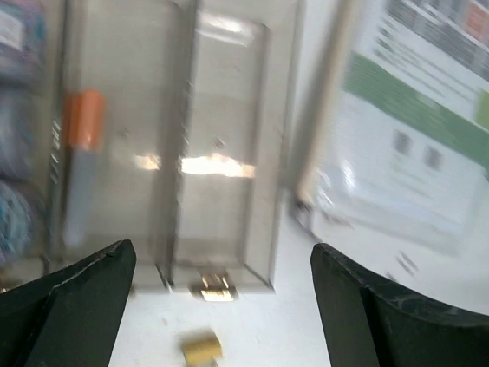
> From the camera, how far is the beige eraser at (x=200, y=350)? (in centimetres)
Around 30.0 centimetres
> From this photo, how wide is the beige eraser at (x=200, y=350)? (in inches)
Around 0.8 inches
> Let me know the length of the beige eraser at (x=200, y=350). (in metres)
Around 0.033 metres
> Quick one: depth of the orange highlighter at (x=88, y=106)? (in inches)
Around 10.0 inches
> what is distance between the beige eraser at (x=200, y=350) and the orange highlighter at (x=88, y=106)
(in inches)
Around 8.7 inches
